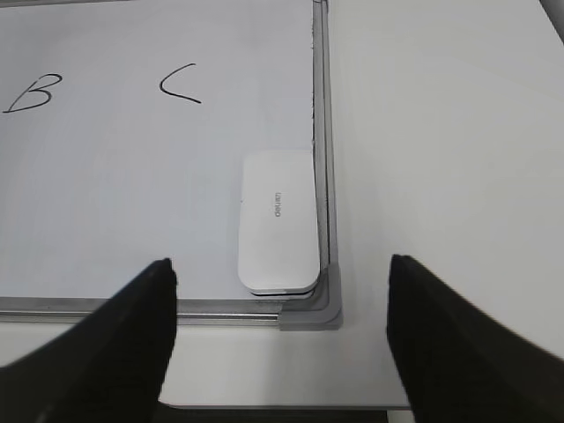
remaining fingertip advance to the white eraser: 193 mm
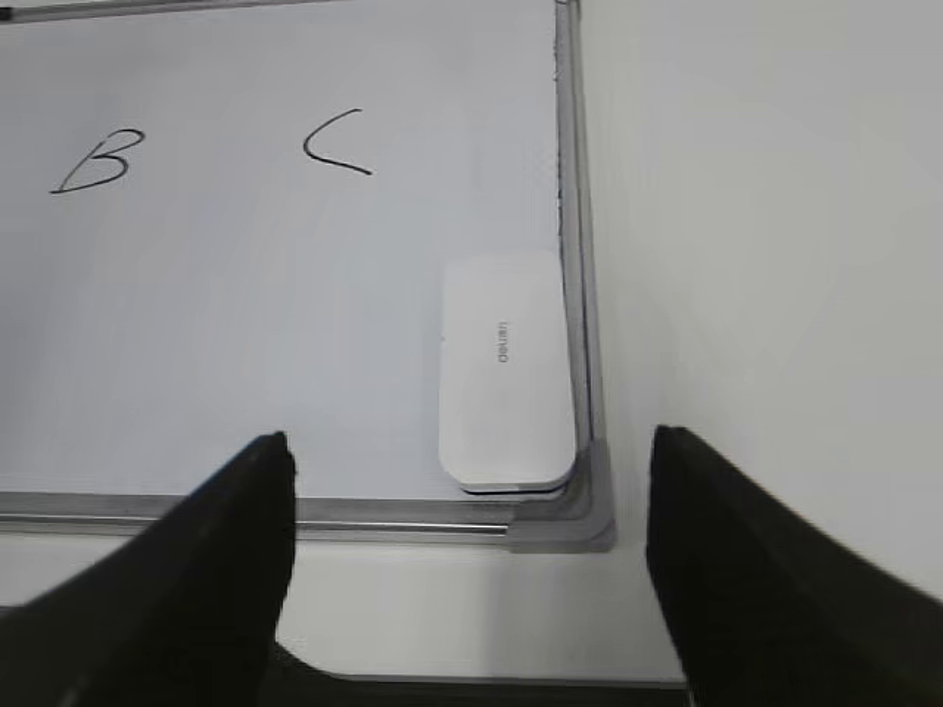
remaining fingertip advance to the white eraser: 201 mm
